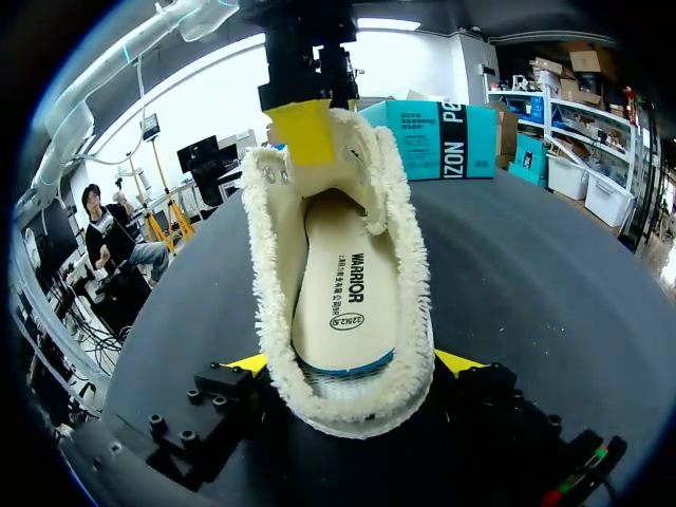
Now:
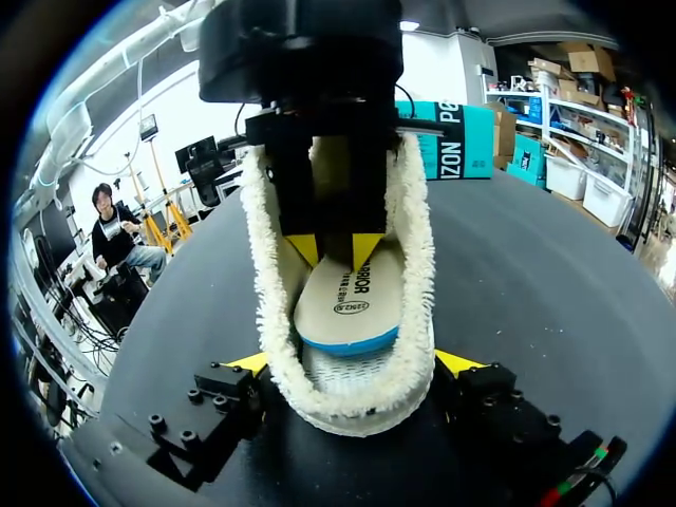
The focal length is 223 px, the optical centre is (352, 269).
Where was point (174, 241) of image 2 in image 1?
[176, 240]
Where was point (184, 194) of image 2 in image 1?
[186, 194]
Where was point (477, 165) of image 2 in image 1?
[480, 164]
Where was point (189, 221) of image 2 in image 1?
[191, 220]
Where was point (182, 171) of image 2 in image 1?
[184, 171]
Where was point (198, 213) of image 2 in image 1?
[200, 213]
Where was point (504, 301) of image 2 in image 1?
[506, 302]
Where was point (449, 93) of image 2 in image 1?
[451, 93]
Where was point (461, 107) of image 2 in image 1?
[463, 106]
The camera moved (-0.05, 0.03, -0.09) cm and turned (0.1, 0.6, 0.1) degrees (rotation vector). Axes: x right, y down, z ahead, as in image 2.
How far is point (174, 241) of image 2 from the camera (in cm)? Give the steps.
Match in image 1: (176, 240)
Lens distortion: too large to triangulate
Estimated depth ≈ 249.5 cm
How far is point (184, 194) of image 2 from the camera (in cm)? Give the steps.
Match in image 1: (186, 194)
Lens distortion: too large to triangulate
Estimated depth ≈ 250.4 cm
